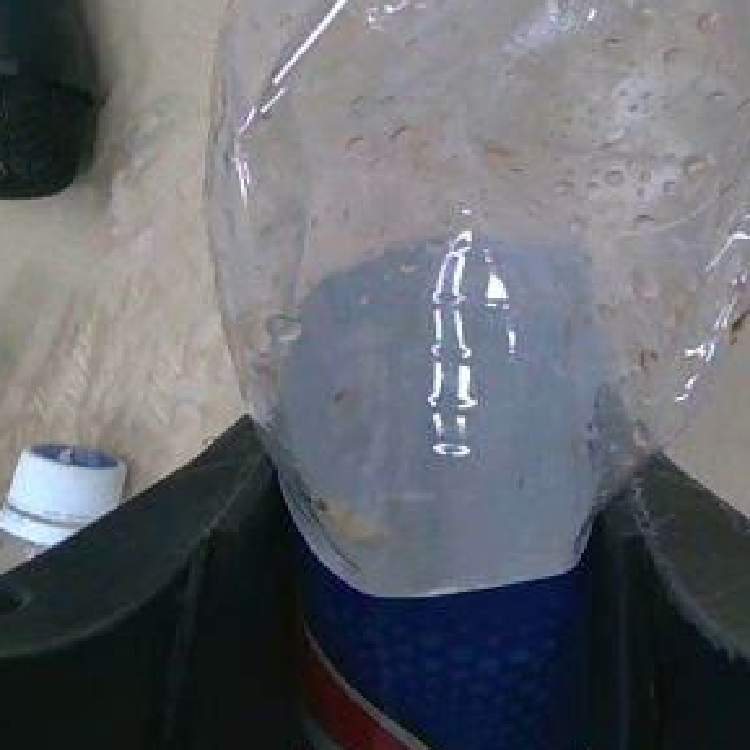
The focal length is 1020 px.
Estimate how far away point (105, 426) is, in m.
0.31
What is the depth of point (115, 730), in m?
0.06
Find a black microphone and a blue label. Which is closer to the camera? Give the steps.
Black microphone: at (6, 79), depth: about 27.9 cm
Blue label: at (445, 701), depth: about 10.0 cm
Compare the depths: 10.0 < 27.9
Answer: blue label
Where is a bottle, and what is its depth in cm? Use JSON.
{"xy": [502, 167], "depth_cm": 8.4}
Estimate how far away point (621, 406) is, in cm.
9.3
